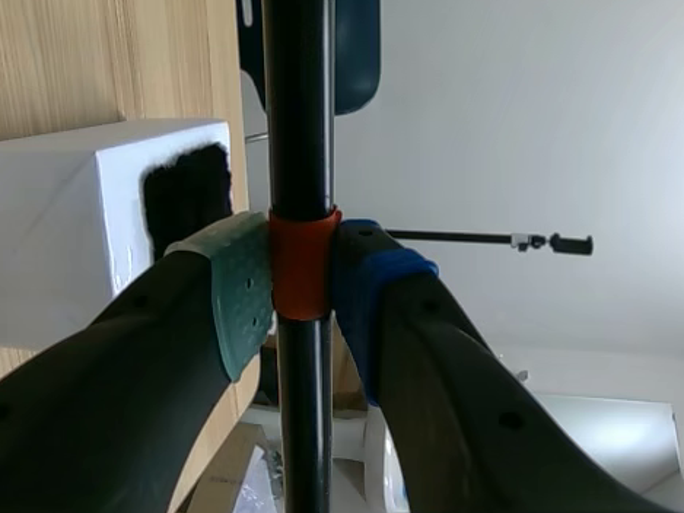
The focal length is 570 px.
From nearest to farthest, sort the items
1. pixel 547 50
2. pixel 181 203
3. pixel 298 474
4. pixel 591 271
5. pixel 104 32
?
pixel 298 474 → pixel 181 203 → pixel 104 32 → pixel 547 50 → pixel 591 271

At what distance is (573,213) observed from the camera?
1657 mm

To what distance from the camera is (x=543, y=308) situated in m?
1.927

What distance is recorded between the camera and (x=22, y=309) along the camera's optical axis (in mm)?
303

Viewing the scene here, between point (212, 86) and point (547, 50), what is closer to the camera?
point (212, 86)

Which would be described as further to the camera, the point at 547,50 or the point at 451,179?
the point at 451,179

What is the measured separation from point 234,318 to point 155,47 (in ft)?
1.345

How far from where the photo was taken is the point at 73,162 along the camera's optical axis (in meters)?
0.271

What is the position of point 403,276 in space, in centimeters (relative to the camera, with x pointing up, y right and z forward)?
(-0.3, 1.1, 10.1)

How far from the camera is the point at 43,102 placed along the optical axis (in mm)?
341

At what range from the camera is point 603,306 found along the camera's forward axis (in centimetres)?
187.6

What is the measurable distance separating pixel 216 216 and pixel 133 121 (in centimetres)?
9.7

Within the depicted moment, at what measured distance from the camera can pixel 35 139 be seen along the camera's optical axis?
310 mm

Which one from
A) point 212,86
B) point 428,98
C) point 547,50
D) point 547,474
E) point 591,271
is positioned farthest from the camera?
point 591,271

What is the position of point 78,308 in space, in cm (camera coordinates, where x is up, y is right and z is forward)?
(-2.6, -13.4, 29.4)

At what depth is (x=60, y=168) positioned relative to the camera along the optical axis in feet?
0.898

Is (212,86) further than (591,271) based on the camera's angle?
No

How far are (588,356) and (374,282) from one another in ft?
7.188

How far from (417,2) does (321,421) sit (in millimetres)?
1391

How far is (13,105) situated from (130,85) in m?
0.118

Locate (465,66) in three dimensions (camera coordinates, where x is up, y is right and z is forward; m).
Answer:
(0.489, 0.318, 1.429)

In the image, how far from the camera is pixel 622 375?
204.0 cm

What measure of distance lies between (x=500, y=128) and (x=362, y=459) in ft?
4.854
